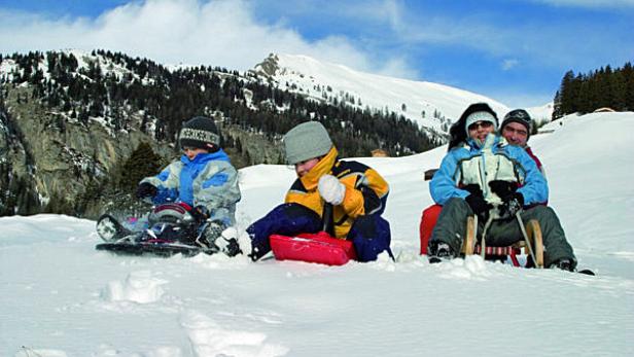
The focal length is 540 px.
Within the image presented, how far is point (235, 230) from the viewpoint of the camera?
366cm

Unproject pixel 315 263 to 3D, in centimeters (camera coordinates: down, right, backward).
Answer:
(52, -1, -331)

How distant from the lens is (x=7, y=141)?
78.1 meters

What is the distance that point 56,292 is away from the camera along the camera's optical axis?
2.39 metres

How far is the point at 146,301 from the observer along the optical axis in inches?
85.5

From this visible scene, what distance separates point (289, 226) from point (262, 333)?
1975 millimetres

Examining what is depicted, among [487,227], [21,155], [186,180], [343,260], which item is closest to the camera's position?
[343,260]

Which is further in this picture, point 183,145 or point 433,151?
point 433,151

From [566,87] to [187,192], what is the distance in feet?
158

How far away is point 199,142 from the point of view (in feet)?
16.4

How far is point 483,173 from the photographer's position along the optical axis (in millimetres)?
4289

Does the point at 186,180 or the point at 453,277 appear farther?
the point at 186,180

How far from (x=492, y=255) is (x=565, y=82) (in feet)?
164

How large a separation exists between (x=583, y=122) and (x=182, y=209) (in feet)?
73.6

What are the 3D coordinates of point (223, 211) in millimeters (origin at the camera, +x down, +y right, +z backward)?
(273, -773, -4480)

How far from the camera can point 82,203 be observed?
2848 centimetres

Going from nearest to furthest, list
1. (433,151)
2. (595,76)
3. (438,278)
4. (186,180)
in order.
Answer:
(438,278) → (186,180) → (433,151) → (595,76)

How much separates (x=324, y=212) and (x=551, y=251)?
1.54 metres

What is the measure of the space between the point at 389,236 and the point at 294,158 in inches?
33.1

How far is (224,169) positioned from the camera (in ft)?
15.5

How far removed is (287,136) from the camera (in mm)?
3824

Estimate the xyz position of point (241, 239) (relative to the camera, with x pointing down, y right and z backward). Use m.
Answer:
(0.40, -0.50, -3.57)

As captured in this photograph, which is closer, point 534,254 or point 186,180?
point 534,254
